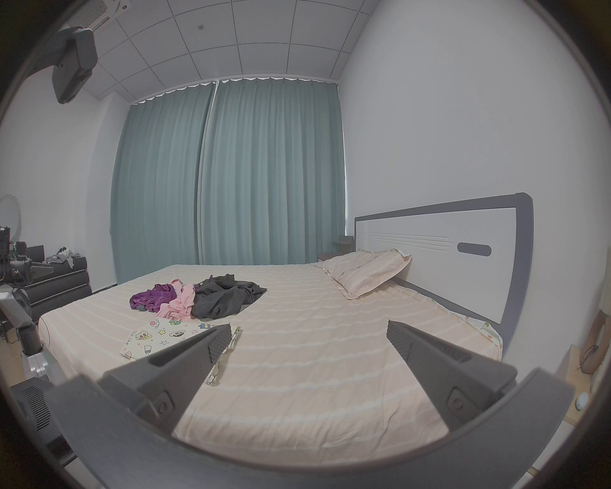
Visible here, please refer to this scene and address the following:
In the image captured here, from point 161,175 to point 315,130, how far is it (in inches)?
80.87

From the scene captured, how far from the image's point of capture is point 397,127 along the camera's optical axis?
872 mm

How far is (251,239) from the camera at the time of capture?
183.8 cm

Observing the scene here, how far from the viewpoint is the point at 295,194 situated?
1870 mm

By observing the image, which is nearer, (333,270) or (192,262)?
(333,270)

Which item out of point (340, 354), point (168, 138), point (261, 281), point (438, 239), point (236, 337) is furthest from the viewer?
point (168, 138)

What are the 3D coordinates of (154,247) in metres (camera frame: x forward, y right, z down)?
(1.646, -1.933, 0.036)

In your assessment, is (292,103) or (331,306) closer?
(331,306)

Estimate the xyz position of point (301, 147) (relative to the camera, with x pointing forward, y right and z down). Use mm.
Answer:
(1809, -48, -1172)

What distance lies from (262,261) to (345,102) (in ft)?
7.520

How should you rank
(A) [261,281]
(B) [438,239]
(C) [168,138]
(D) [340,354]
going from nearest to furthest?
(D) [340,354] < (B) [438,239] < (A) [261,281] < (C) [168,138]

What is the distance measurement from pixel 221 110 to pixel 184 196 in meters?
1.206

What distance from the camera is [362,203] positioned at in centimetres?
150.2

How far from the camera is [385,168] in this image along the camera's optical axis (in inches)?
42.40

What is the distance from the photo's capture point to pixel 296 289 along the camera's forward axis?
0.919 meters

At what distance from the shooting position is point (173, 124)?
1508 millimetres

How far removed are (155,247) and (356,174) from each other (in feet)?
8.426

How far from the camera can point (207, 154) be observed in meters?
1.646

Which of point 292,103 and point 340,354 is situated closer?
point 340,354

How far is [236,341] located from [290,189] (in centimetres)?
169.7

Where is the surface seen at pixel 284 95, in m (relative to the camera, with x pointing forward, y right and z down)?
(1.730, -0.276, -2.003)

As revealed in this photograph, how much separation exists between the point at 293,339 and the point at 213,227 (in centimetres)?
172.3

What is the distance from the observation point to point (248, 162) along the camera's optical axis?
174.3 cm
